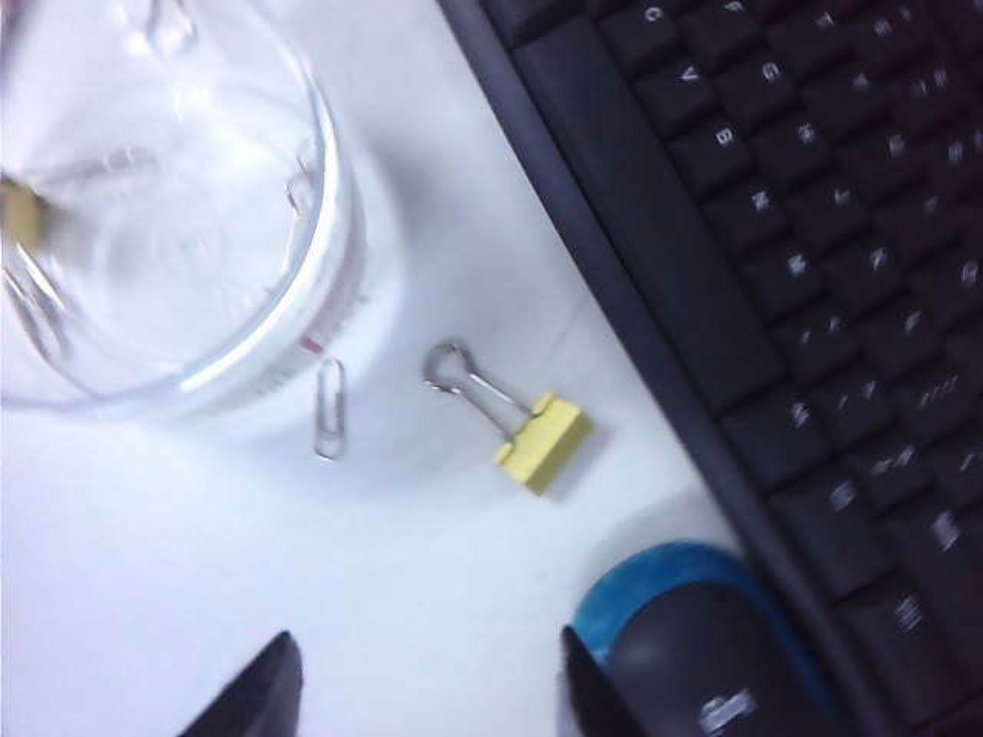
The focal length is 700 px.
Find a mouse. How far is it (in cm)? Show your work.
Location: (681, 648)
Edges: (562, 639), (799, 639)
Span in the image = 799 - 562 = 237 px
Real span ≈ 6.0 cm
Distance from the camera = focal length · real span / span in the image = 700 · 6.0 / 237 = 17.7 cm
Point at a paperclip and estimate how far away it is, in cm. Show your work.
Location: (329, 410)
Edges: (329, 358), (329, 461)
Span in the image = 461 - 358 = 103 px
Real span ≈ 2.9 cm
Distance from the camera = focal length · real span / span in the image = 700 · 2.9 / 103 = 19.7 cm
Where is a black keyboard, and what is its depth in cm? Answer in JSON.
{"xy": [756, 169], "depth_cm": 18.7}
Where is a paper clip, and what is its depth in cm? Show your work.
Location: (533, 452)
Edges: (428, 352), (567, 459)
Span in the image = √((567 - 428)² + (459 - 352)²) = 175 px
Real span ≈ 5.0 cm
Distance from the camera = focal length · real span / span in the image = 700 · 5.0 / 175 = 20.0 cm
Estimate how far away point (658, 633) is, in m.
0.169
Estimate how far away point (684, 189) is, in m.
0.188
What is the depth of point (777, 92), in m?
0.187
